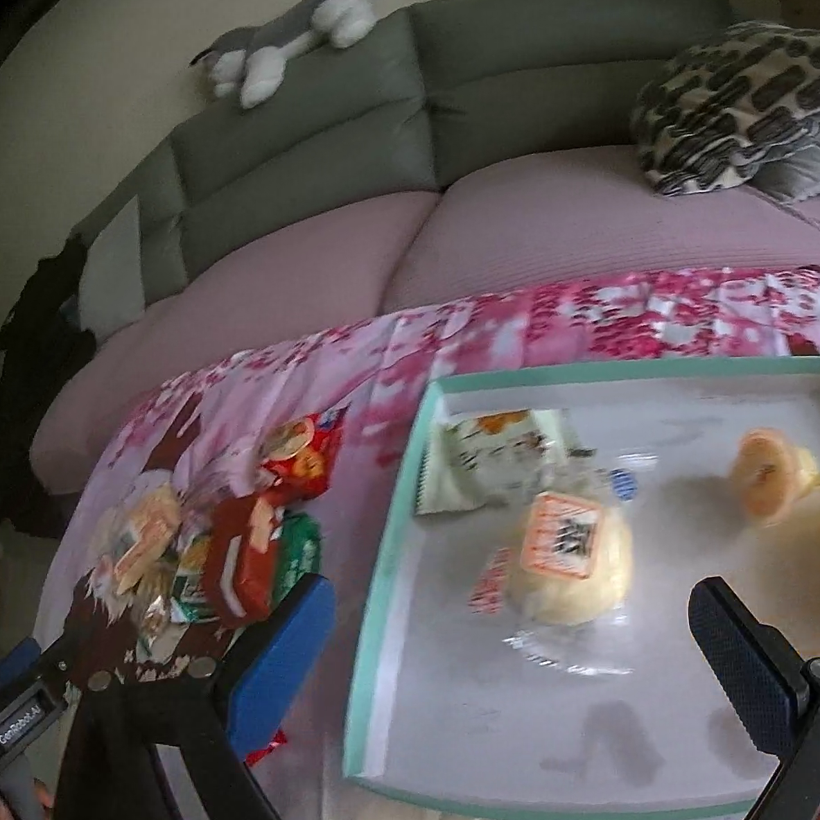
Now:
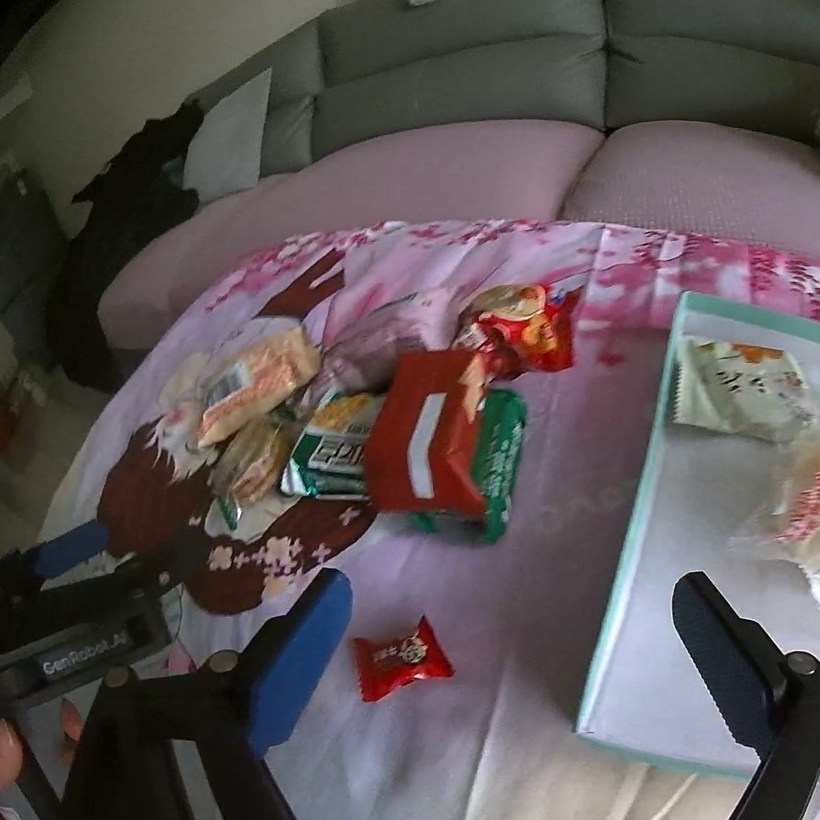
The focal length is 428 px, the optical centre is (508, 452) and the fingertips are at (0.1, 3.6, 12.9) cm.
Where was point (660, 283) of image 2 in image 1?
[437, 366]
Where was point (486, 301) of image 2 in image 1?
[270, 443]
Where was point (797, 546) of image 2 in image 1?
[494, 617]
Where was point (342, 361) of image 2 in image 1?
[193, 511]
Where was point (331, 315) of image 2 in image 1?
[192, 462]
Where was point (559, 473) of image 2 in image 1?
[345, 574]
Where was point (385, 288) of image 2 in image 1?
[227, 429]
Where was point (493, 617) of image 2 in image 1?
[311, 699]
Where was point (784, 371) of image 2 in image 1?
[526, 433]
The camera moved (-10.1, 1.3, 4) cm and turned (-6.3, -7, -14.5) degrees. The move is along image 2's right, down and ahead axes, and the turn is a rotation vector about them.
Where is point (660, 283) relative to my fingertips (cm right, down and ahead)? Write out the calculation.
In image 1: (437, 366)
Lens distortion: too large to triangulate
Estimated depth ≈ 27.2 cm
Right of the camera ≈ 10.8 cm
Down from the camera ≈ -11.9 cm
Offset = (right, down, depth) - fingertips = (10.8, -11.9, 27.2) - (0.1, 3.6, 12.9) = (10.7, -15.5, 14.3) cm
Between the fingers? no
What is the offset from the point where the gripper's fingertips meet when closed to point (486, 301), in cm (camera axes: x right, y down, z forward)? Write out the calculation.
In image 1: (270, 443)
Lens distortion: too large to triangulate
Estimated depth ≈ 21.7 cm
Right of the camera ≈ -1.2 cm
Down from the camera ≈ -8.0 cm
Offset = (right, down, depth) - fingertips = (-1.2, -8.0, 21.7) - (0.1, 3.6, 12.9) = (-1.3, -11.6, 8.8) cm
Between the fingers? no
